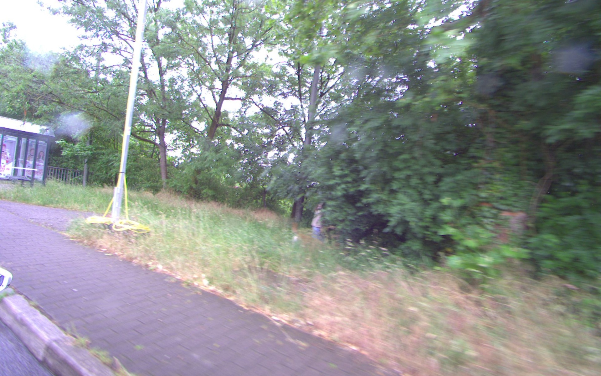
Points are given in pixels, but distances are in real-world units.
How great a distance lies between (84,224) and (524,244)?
697 cm

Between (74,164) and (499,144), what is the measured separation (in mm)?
23761

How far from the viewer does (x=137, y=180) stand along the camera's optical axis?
16331 mm

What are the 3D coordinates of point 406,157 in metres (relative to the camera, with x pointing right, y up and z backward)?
(1.38, 0.50, -4.09)

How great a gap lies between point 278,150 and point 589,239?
12.2 meters

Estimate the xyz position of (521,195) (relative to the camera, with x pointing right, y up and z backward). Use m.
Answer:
(2.68, 0.01, -3.78)

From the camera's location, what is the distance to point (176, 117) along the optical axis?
14480mm

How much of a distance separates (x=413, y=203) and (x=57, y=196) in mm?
12313

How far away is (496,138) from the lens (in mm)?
3909

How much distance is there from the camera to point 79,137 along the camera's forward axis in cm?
1750

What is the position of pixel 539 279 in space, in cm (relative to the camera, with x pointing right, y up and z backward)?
(287, -96, -373)

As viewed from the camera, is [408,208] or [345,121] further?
[345,121]

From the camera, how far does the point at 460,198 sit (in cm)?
402

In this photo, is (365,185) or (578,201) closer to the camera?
(578,201)

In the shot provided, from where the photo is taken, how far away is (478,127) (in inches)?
167

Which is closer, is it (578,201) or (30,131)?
(578,201)

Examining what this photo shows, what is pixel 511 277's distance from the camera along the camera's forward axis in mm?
3463

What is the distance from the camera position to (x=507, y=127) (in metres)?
3.60

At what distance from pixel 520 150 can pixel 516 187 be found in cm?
44

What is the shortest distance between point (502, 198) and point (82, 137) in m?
20.6

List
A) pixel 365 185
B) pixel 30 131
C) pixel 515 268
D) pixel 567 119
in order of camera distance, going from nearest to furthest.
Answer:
pixel 567 119
pixel 515 268
pixel 365 185
pixel 30 131

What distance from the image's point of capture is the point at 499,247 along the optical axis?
3699 millimetres

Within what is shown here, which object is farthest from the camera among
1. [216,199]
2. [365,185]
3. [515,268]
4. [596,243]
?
[216,199]
